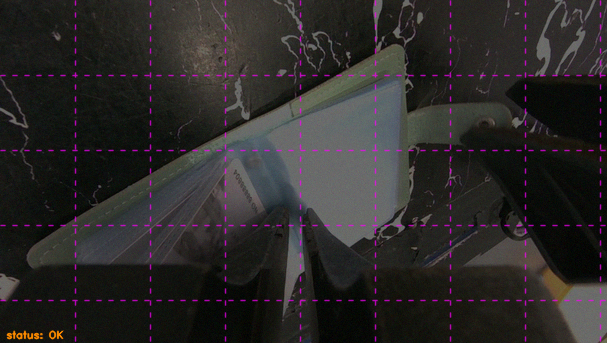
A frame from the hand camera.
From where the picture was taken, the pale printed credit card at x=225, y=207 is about 4.5 inches away.
